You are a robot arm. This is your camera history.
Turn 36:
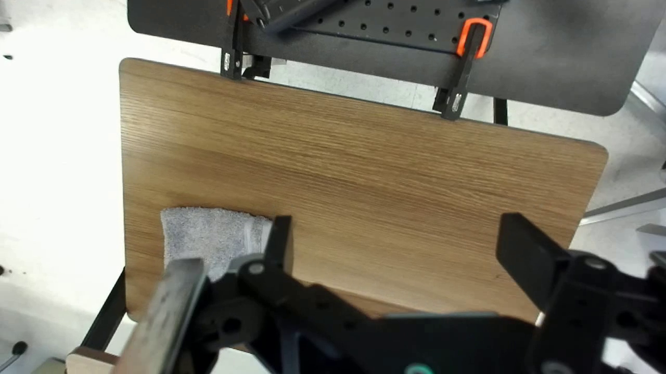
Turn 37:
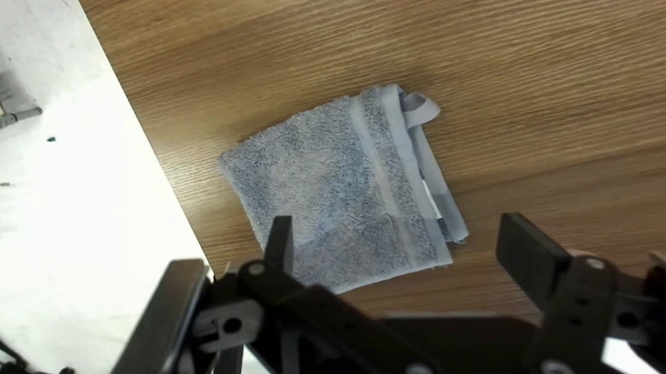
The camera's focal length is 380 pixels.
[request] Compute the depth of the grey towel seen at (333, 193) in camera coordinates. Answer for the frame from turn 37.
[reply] 328mm.
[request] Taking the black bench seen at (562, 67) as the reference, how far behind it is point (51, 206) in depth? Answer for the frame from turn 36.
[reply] 1128mm.
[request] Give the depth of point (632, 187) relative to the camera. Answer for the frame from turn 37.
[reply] 292mm.
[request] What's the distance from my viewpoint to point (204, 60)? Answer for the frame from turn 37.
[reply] 327mm.
